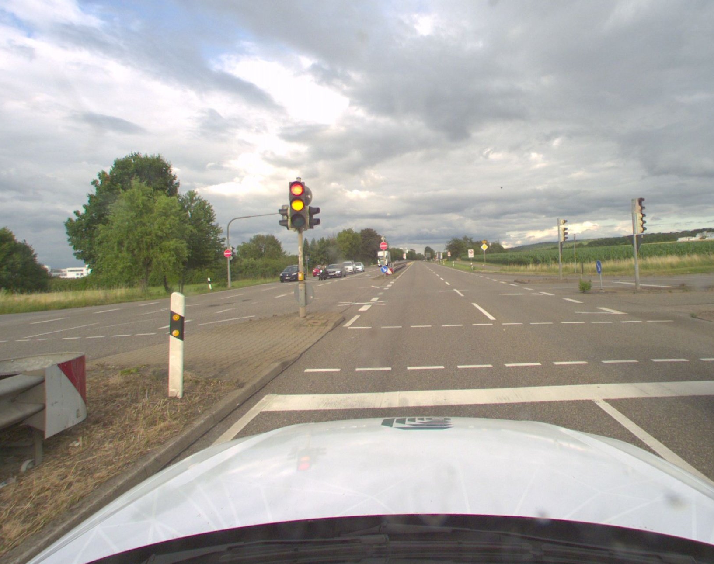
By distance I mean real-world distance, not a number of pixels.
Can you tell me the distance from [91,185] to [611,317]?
41.5m

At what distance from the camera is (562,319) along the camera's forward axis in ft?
32.5

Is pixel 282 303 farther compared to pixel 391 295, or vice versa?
pixel 391 295

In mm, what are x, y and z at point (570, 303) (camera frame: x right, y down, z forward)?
(7021, 724, 13169)

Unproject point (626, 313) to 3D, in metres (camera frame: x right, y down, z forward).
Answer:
(7.16, 0.84, 10.46)

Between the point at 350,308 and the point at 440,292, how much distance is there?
22.5ft

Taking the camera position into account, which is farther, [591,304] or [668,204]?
[668,204]

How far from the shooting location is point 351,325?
1024 cm

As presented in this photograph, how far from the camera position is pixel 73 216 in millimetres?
36637

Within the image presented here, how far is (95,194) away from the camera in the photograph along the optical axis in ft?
127

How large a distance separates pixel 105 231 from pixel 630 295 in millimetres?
33976

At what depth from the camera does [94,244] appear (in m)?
36.1

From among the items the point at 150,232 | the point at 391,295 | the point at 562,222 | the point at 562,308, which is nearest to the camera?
the point at 562,308

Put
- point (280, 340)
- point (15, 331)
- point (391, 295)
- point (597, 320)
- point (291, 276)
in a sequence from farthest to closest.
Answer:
point (291, 276), point (391, 295), point (15, 331), point (597, 320), point (280, 340)

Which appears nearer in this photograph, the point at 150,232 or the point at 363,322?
the point at 363,322

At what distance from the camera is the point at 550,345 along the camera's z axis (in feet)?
22.7

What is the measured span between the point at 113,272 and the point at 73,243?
5.81m

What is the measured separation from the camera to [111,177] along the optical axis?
3749 centimetres

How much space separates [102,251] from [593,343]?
38.2 metres

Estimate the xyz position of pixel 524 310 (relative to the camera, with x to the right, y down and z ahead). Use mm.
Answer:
(4862, 818, 11757)

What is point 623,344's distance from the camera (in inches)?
267

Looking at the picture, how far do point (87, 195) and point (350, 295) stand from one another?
29.2m

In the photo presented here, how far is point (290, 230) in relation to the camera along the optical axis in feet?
35.9
